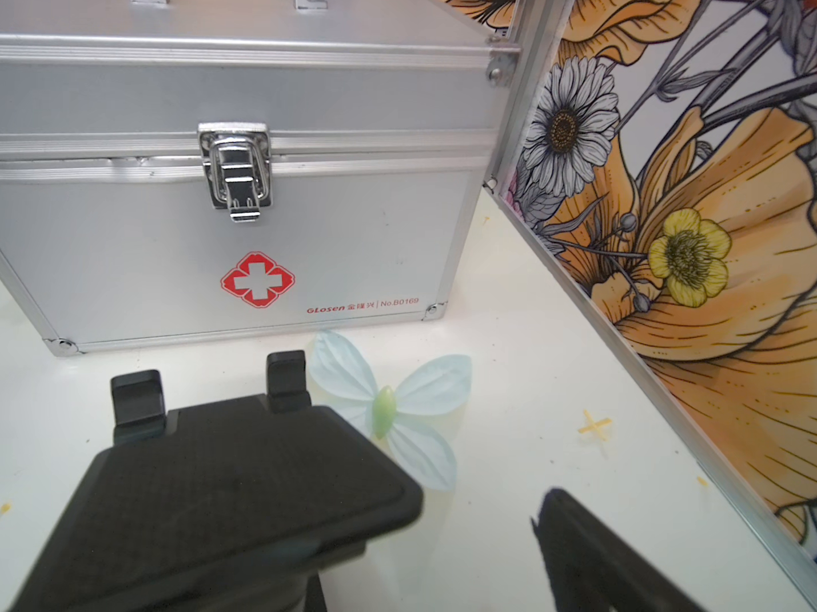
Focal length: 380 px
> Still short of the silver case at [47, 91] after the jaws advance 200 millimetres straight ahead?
nope
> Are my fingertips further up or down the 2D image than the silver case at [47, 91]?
down
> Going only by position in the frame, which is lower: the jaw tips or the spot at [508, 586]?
the spot at [508, 586]
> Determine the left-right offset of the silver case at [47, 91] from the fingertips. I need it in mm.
left: 117
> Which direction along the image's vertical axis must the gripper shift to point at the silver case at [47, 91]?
up
